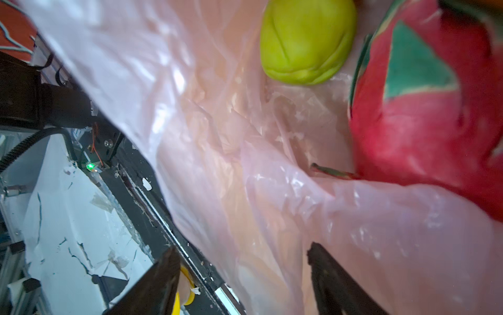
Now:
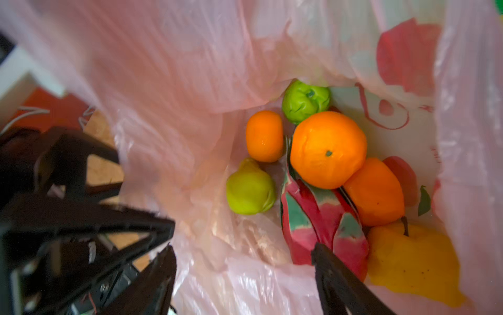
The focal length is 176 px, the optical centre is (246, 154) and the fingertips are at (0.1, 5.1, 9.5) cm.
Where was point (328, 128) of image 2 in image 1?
out of view
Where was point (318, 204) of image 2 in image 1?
[494, 42]
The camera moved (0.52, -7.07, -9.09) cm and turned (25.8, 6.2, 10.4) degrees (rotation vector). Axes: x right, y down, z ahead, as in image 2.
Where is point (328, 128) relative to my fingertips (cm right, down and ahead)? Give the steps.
Match in image 1: out of view, so can't triangulate
Depth ≈ 17.8 cm
Right of the camera = (x - centre x) * depth / focal length = (328 - 246) * 17.8 / 176 = 8.3 cm
Down from the camera = (y - centre y) * depth / focal length = (128 - 154) * 17.8 / 176 = -2.6 cm
Offset = (right, down, depth) - fingertips = (8.3, -2.6, 17.8) - (0.1, 5.1, 9.5) = (8.2, -7.7, 8.3) cm
Between the fingers? no
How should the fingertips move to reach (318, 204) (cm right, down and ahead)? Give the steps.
Match in image 1: (494, 42)
Lens distortion: small
With the camera's turn undone = (494, 42) rotated by (-25.8, -6.2, -10.4) degrees = (399, 111)
Shift in y = 111 - 204 = -93 px
Pixels from centre = 111 - 154 = -43 px
Depth = (focal length * move down - pixels from centre * move ahead) / shift = (176 * (-7.07) - (-43) * (-9.09)) / (-93) = (-1244.32 - 390.87) / (-93) = -1635.19 / (-93) = 17.6 cm
Right of the camera ≈ 7.2 cm
Down from the camera ≈ 4.7 cm
Offset = (right, down, depth) - fingertips = (7.2, 4.7, 17.6) - (0.1, 5.1, 9.5) = (7.1, -0.4, 8.1) cm
Between the fingers? no
